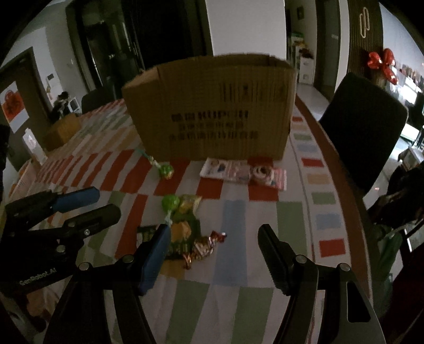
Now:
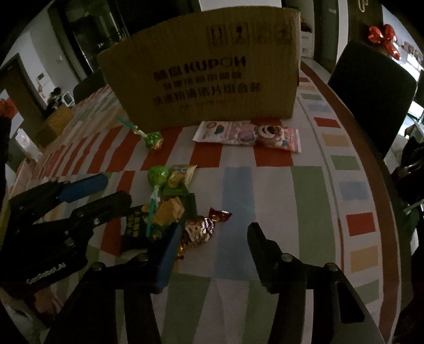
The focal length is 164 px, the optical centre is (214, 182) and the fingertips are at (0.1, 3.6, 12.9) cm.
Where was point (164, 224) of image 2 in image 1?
[175, 241]
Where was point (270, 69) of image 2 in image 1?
[267, 121]
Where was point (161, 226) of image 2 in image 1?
[173, 243]
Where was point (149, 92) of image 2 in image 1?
[165, 129]
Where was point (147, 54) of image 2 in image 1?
[168, 98]
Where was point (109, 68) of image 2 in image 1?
[131, 102]
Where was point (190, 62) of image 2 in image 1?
[203, 111]
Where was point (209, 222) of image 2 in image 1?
[212, 240]
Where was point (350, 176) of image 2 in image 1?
[327, 210]
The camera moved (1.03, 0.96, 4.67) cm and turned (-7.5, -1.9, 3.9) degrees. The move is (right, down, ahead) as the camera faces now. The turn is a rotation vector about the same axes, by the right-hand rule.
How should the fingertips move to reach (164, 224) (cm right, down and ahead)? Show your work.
Same point in image 1: (175, 241)
Lens distortion: small
Corrected for the turn = (175, 241) rotated by (7.5, 1.9, -3.9) degrees = (185, 220)
Disparity in x = 185 - 164 = 21 px
Pixels from centre = 185 - 214 = -29 px
Depth = (focal length * move right - pixels from centre * move ahead) / disparity = (164 * 1.03 - (-29) * 4.67) / 21 = (168.92 - (-135.43)) / 21 = 304.35 / 21 = 14.5 cm
Right of the camera: about -4.7 cm
Down from the camera: about 4.0 cm
Offset = (right, down, depth) - fingertips = (-4.7, 4.0, 14.5) - (0.1, 3.6, 12.9) = (-4.8, 0.4, 1.6) cm
Between the fingers? maybe
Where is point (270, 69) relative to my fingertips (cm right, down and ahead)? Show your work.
Same point in image 1: (267, 121)
Lens distortion: too large to triangulate
Depth by eye: about 13.6 cm
Right of the camera: about 6.0 cm
Down from the camera: about -12.0 cm
Offset = (right, down, depth) - fingertips = (6.0, -12.0, 13.6) - (0.1, 3.6, 12.9) = (5.9, -15.6, 0.7) cm
Between the fingers? no
